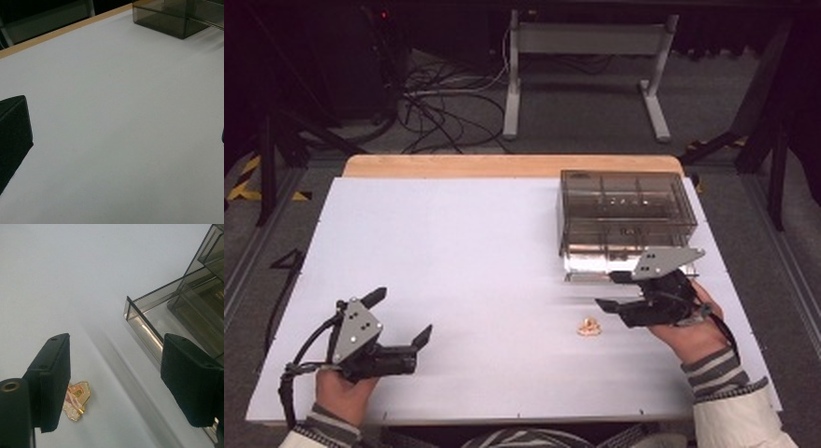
Would you say the trinket @ <77, 401> sits under 0.09 m away from the camera? Yes or no?
no
Would you say the point at <114, 285> sits under 0.16 m away from the camera? Yes or no?
no
Would you say the point at <94, 326> sits under 0.3 m away from the camera? Yes or no?
yes
Would you say the point at <216, 377> sits under 0.2 m away from the camera? Yes or no?
yes
Would you say the point at <89, 427> sits under 0.1 m away from the camera? Yes or no?
no
Would you say the point at <24, 327> sits under 0.1 m away from the camera? Yes or no?
no
